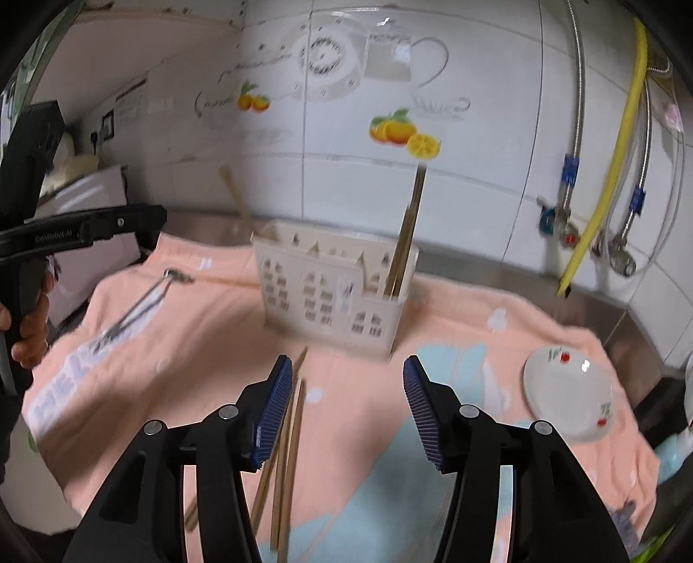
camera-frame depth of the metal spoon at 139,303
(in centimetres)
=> Close to 37.1 centimetres.
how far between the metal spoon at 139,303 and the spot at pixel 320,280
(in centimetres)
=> Best guess: 35.1 centimetres.
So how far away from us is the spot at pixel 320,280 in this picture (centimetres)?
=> 29.2 centimetres, roughly.
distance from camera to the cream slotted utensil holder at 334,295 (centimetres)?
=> 29.8 centimetres or so.
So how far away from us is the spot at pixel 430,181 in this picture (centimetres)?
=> The camera is 33.5 centimetres from the spot at pixel 430,181.
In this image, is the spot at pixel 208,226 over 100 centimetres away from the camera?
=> No.
